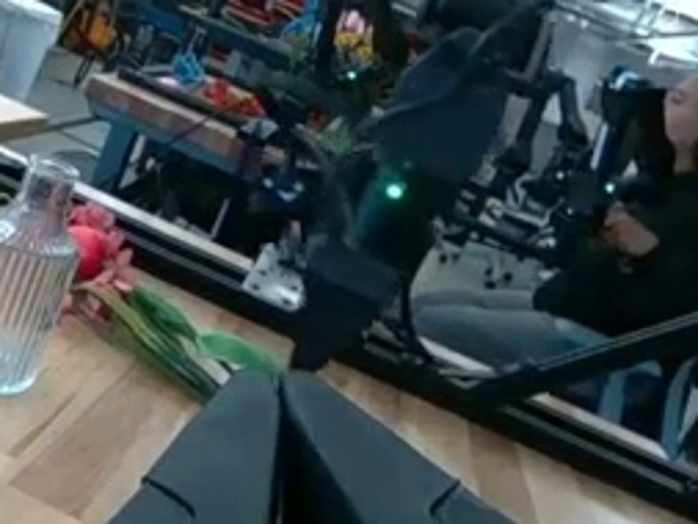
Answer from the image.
Tell me the distance from the viewpoint to the vase at (4, 282). Report lengths in mm. Just the number.
Answer: 456
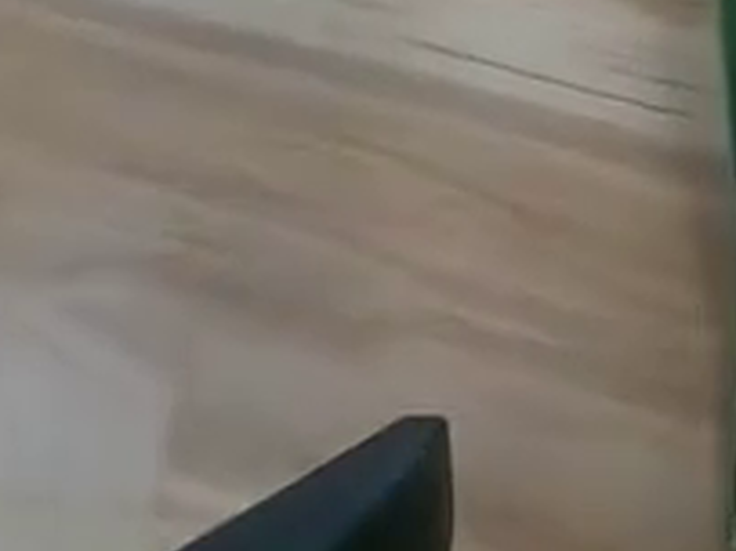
Tell me the distance from the viewpoint to pixel (378, 259). Report lengths in mm. Just the number.
Answer: 133
